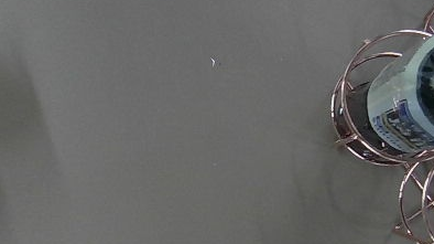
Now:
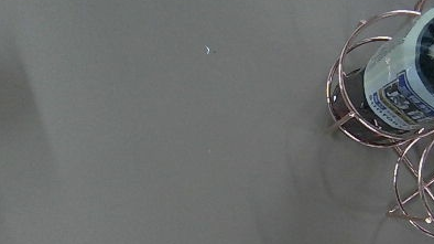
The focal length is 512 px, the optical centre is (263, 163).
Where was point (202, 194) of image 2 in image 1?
[206, 208]
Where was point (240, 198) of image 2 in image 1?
[244, 212]
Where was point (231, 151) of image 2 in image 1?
[236, 165]
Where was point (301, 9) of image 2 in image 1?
[308, 20]
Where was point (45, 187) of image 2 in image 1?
[51, 198]
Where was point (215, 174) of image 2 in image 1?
[219, 188]
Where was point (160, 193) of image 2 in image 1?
[164, 206]
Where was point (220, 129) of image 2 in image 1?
[225, 142]
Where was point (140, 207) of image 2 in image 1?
[144, 219]
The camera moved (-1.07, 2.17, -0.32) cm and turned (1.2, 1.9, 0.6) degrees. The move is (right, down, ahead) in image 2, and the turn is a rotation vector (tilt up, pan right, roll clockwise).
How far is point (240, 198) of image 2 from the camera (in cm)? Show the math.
Same point in image 1: (244, 212)
Lens distortion: small
With the camera's turn undone = (244, 212) rotated by (-1.2, -1.9, -0.6) degrees = (227, 223)
Shift in y = 223 - 198 = 25 px
Pixels from centre = 223 - 163 = 60 px
Depth = (focal length · move down - pixels from centre · move ahead) / shift = (512 · 2.17 - 60 · (-0.32)) / 25 = (1111.04 - (-19.2)) / 25 = 1130.24 / 25 = 45.2 cm
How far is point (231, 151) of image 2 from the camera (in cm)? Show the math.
Same point in image 1: (236, 165)
Lens distortion: small
With the camera's turn undone = (236, 165) rotated by (-1.2, -1.9, -0.6) degrees = (219, 176)
Shift in y = 176 - 151 = 25 px
Pixels from centre = 176 - 163 = 13 px
Depth = (focal length · move down - pixels from centre · move ahead) / shift = (512 · 2.17 - 13 · (-0.32)) / 25 = (1111.04 - (-4.16)) / 25 = 1115.2 / 25 = 44.6 cm
